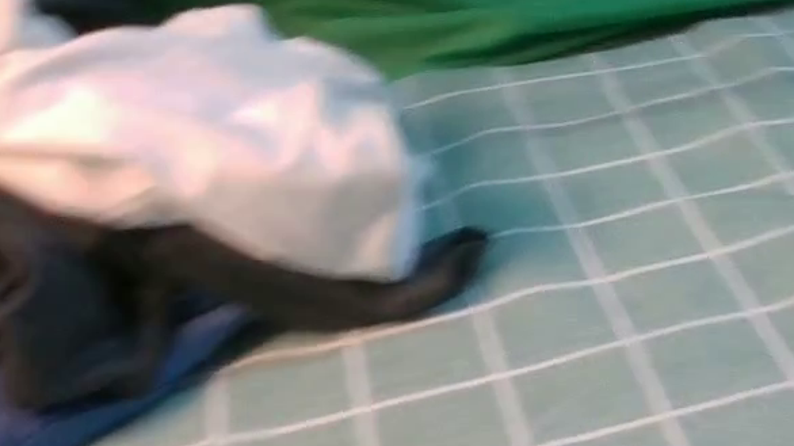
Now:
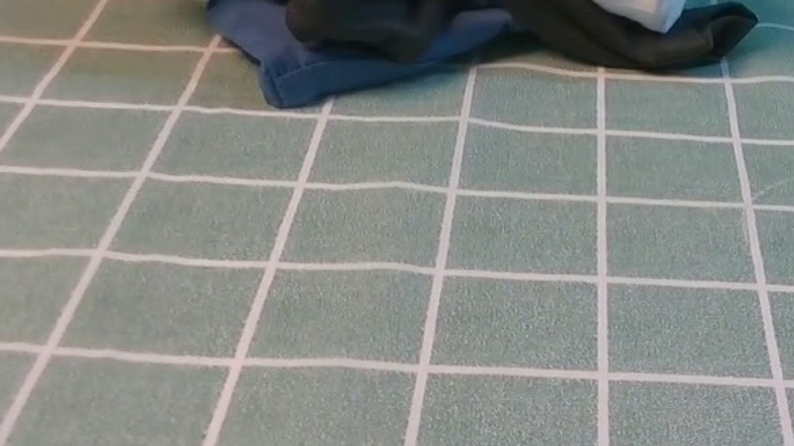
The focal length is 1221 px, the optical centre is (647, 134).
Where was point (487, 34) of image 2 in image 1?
[218, 338]
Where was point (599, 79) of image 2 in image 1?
[350, 346]
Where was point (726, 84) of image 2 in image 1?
[476, 314]
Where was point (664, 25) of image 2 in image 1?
[397, 273]
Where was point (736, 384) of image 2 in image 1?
out of view
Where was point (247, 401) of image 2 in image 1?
out of view
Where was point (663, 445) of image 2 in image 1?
out of view
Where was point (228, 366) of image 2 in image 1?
out of view
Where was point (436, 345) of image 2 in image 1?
out of view
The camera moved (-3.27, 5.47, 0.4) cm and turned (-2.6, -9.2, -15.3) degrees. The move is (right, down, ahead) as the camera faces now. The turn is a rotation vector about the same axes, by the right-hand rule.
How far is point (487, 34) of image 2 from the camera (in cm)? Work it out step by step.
Same point in image 1: (218, 338)
Lens distortion: small
Corrected for the turn = (218, 338) rotated by (2.6, 9.2, 15.3) degrees = (399, 185)
Disparity in y = 185 - 34 = 151 px
Pixels from centre = 185 - 134 = 51 px
Depth = (focal length × move down - pixels from centre × move ahead) / disparity = (1221 × 5.47 - 51 × 0.4) / 151 = (6678.87 - 20.4) / 151 = 6658.47 / 151 = 44.1 cm
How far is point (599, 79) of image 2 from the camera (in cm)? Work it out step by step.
Same point in image 1: (350, 346)
Lens distortion: small
Corrected for the turn = (350, 346) rotated by (2.6, 9.2, 15.3) degrees = (514, 227)
Disparity in y = 227 - 79 = 148 px
Pixels from centre = 227 - 134 = 93 px
Depth = (focal length × move down - pixels from centre × move ahead) / disparity = (1221 × 5.47 - 93 × 0.4) / 148 = (6678.87 - 37.2) / 148 = 6641.67 / 148 = 44.9 cm
